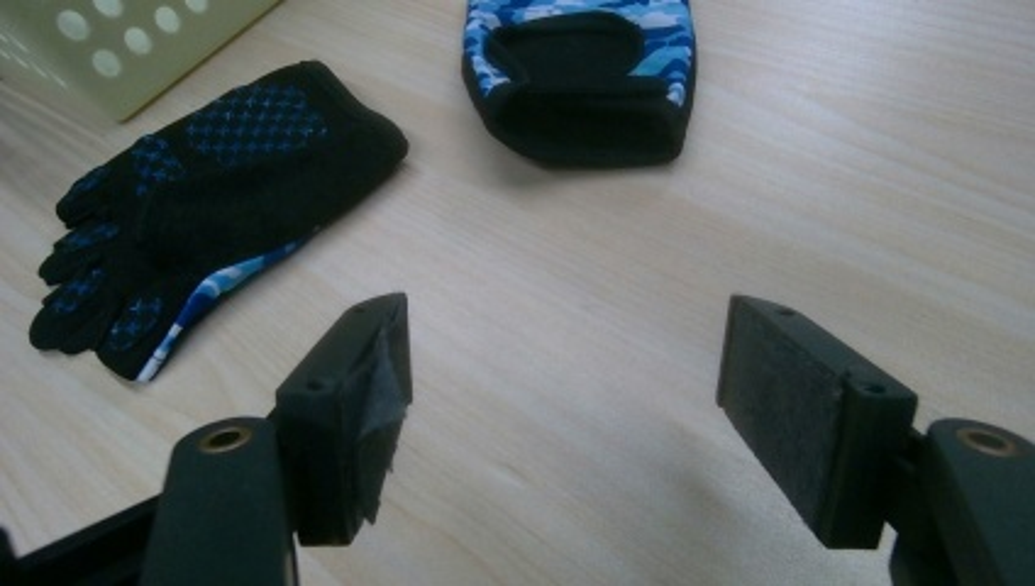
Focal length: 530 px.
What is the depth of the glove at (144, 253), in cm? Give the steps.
Physical size ≈ 12.9 cm
Endpoints: (37, 345), (342, 86)
Apparent size = √((342 − 37)² + (345 − 86)²) = 400 px
Depth = focal length × physical size ÷ apparent size = 530 × 12.9 ÷ 400 = 17.1 cm
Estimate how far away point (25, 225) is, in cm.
19.8
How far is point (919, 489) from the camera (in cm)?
6.3
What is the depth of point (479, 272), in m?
0.162
